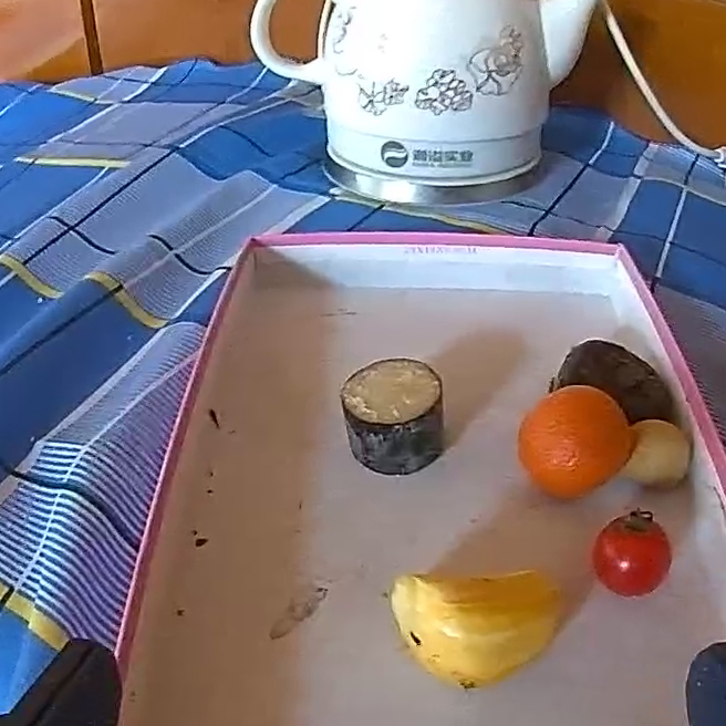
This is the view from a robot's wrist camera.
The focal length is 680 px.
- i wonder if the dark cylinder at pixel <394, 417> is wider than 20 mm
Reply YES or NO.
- YES
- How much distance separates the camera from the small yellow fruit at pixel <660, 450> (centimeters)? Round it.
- 23 cm
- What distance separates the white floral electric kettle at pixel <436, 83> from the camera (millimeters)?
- 357 mm
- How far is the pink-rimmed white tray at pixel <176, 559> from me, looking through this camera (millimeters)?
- 216 mm
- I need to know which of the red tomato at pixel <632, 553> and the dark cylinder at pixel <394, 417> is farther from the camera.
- The dark cylinder
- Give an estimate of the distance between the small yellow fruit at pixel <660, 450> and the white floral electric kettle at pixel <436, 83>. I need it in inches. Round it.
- 10 in
